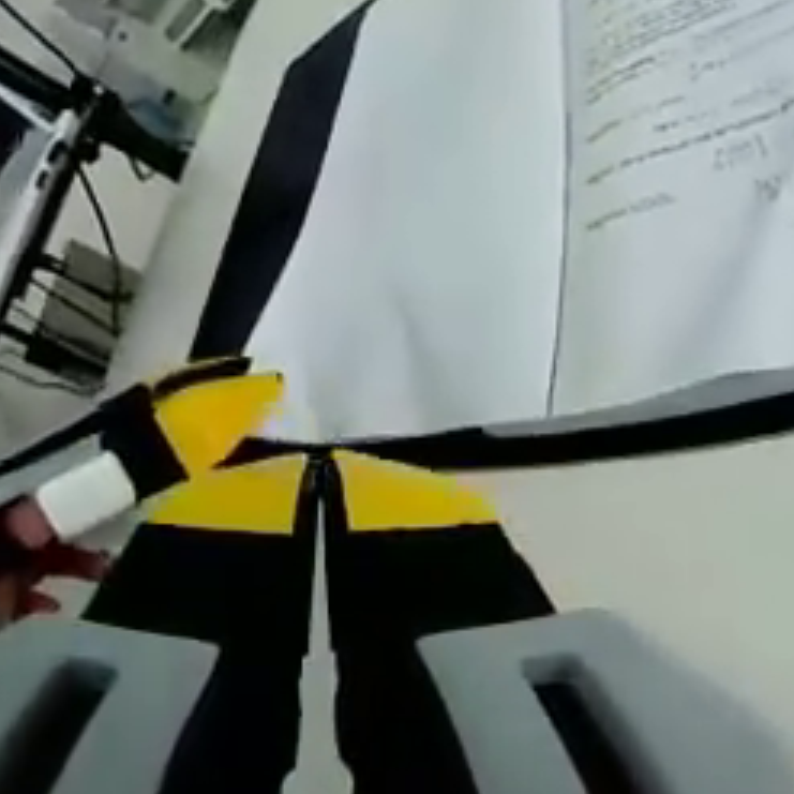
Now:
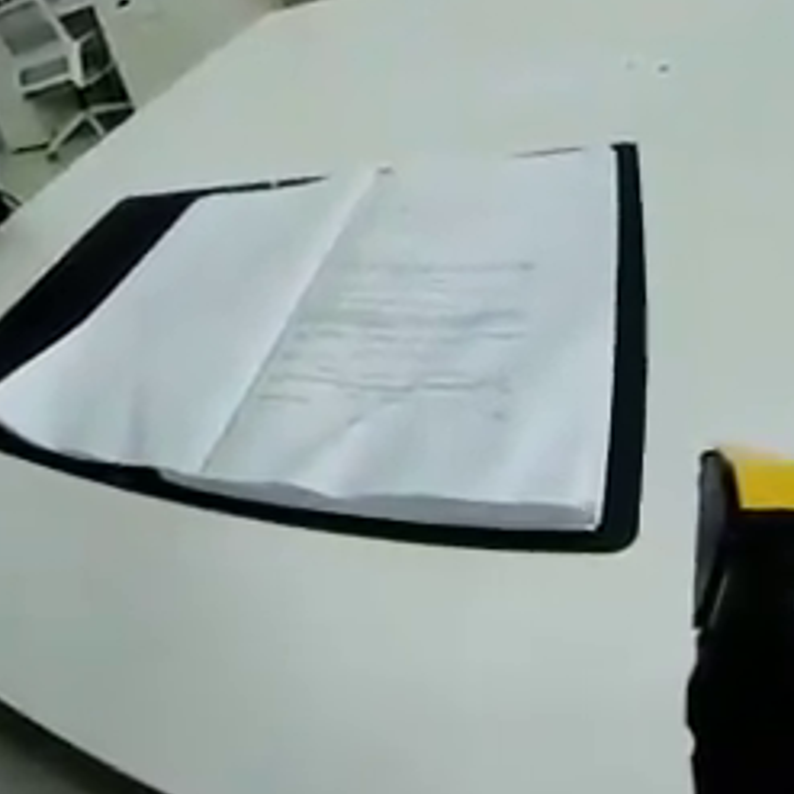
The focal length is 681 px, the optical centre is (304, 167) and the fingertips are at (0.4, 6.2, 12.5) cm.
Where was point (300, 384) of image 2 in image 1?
[641, 171]
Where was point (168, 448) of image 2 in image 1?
[485, 383]
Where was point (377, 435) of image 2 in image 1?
out of view
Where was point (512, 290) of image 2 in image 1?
out of view
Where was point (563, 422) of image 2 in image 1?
out of view
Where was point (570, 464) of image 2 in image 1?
out of view
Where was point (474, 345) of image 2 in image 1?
out of view
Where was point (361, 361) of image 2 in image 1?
[716, 81]
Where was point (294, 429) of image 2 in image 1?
[674, 256]
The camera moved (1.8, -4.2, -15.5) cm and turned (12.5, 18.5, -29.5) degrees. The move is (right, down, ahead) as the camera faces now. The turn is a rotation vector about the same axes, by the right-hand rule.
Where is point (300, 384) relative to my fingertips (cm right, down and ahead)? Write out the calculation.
Match in image 1: (641, 171)
Lens distortion: too large to triangulate
Depth by eye ≈ 34.0 cm
Right of the camera ≈ -0.2 cm
Down from the camera ≈ 11.2 cm
Offset = (right, down, depth) - fingertips = (-0.2, 11.2, 34.0) - (0.4, 6.2, 12.5) = (-0.6, 5.0, 21.5) cm
Between the fingers? no
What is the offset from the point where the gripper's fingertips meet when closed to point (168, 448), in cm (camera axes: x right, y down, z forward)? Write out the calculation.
Match in image 1: (485, 383)
Lens distortion: too large to triangulate
Depth by eye ≈ 32.7 cm
Right of the camera ≈ -7.1 cm
Down from the camera ≈ 14.6 cm
Offset = (right, down, depth) - fingertips = (-7.1, 14.6, 32.7) - (0.4, 6.2, 12.5) = (-7.5, 8.4, 20.2) cm
Between the fingers? no
